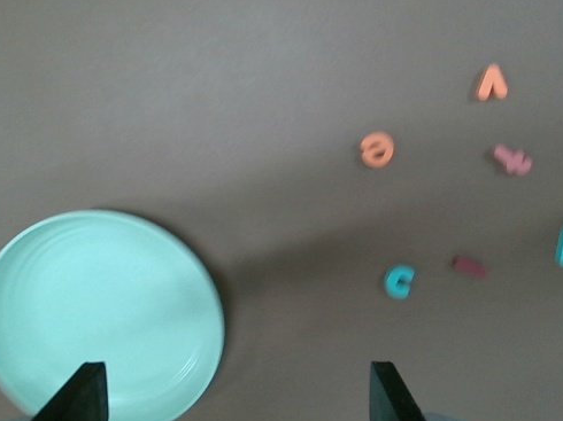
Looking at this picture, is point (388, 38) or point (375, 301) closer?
point (388, 38)

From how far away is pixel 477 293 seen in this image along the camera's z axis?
1.278 ft

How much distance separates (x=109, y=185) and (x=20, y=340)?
0.154 meters

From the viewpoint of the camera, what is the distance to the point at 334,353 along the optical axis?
0.395 meters

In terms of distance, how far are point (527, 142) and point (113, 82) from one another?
1.105ft

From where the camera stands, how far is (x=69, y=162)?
353 millimetres

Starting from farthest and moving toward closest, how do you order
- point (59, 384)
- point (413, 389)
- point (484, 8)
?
1. point (413, 389)
2. point (59, 384)
3. point (484, 8)

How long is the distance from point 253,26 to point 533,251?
299mm

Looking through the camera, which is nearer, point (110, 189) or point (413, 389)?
point (110, 189)

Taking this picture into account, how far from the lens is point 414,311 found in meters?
0.390

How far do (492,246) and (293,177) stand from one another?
0.180m

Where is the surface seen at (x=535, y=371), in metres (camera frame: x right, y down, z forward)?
(0.229, 0.145, 0.406)

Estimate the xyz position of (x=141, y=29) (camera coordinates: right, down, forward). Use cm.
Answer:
(-10.7, -14.0, 33.6)

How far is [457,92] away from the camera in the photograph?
0.356 metres

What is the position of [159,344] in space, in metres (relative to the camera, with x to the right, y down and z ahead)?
(-0.105, 0.115, 0.380)

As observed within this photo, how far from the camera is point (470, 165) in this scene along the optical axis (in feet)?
1.207

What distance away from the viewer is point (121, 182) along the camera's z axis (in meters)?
0.358

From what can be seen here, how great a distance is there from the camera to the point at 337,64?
0.347 metres

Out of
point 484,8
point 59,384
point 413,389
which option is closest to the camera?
point 484,8

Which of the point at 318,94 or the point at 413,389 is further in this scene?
the point at 413,389

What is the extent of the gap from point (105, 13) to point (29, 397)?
32.1cm

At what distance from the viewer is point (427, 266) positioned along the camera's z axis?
38.3cm

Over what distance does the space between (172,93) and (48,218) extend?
13.5 cm
